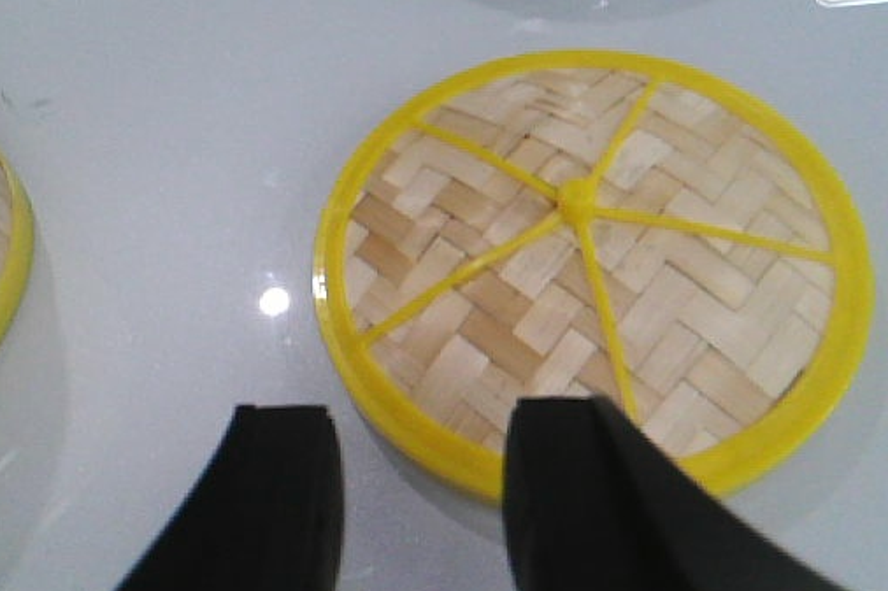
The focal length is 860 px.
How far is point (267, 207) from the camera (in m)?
0.406
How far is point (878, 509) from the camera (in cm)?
30.1
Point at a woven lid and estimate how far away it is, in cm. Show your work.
Location: (571, 223)
Opposite edges: (316, 281), (868, 264)
Span in pixels = √((868 - 316)² + (281 - 264)²) = 552 px
Physical span ≈ 21.5 cm
Depth = focal length × physical span / span in pixels = 860 × 21.5 / 552 = 33.5 cm
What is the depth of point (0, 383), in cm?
37.2
